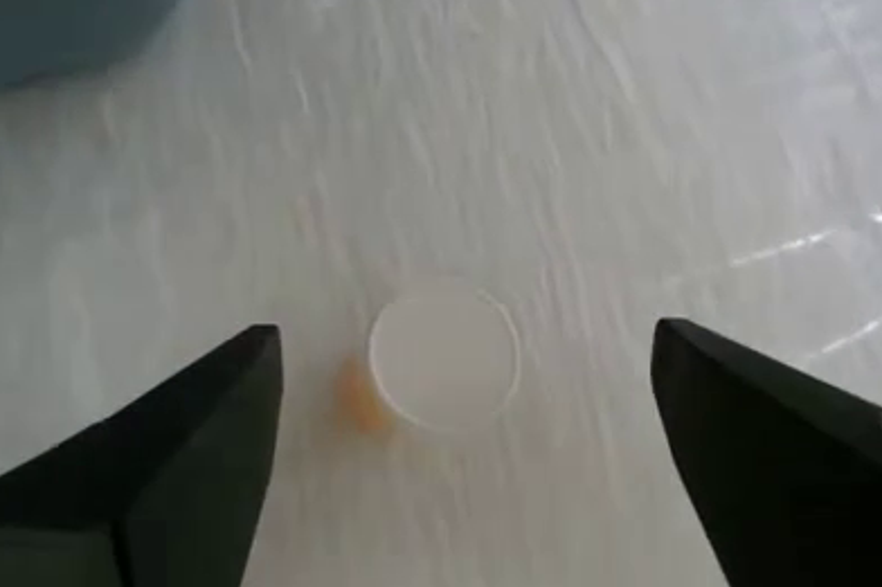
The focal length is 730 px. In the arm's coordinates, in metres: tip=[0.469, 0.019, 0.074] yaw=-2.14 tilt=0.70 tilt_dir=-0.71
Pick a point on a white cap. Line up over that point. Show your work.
White cap: pixel (442, 358)
Where the gripper would land: (473, 371)
Offset right in the image ≈ -0.006 m
Offset up in the image ≈ 0.001 m
Image right, in the arm's axes = (cos(yaw), sin(yaw)) = (cos(-2.14), sin(-2.14)) = (-0.539, -0.842)
Image up, in the arm's axes = (-sin(yaw), cos(yaw)) = (0.842, -0.539)
Move = offset right × image right + offset up × image up = -0.006 × (-0.539, -0.842) + 0.001 × (0.842, -0.539) = (0.004, 0.005) m
Goal = tip + move = (0.469, 0.019) + (0.004, 0.005) = (0.473, 0.024) m
Distance to move = √(0.004² + 0.005²) = 0.006 m
Lined up to begin with (within 0.02 m)? 0.006 < 0.02, so yes
